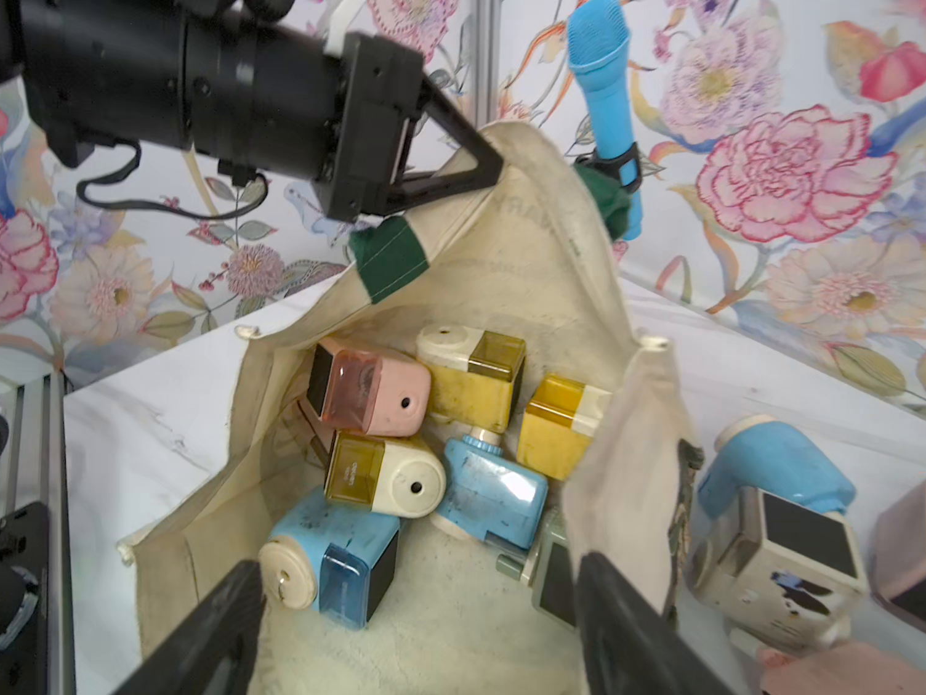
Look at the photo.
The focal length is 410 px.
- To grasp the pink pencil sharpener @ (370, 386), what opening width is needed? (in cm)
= 5.9
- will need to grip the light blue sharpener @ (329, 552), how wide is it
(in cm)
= 9.3
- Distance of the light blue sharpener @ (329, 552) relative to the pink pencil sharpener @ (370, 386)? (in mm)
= 110
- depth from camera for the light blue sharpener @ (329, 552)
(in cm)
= 28.3
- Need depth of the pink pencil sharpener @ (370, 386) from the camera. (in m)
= 0.305
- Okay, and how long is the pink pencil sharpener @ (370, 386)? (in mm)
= 91
